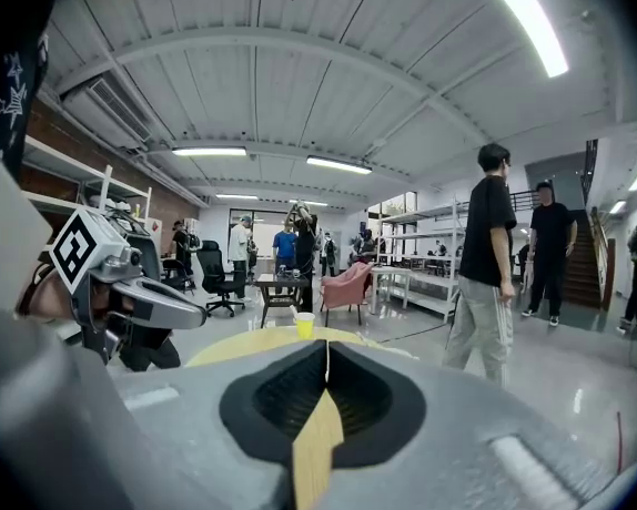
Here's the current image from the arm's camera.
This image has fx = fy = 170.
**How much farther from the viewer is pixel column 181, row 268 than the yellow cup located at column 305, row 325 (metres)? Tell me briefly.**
About 2.41 m.

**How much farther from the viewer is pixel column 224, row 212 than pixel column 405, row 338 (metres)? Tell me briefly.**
About 3.47 m.

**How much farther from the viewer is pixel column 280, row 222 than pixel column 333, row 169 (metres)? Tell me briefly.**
About 1.59 m.

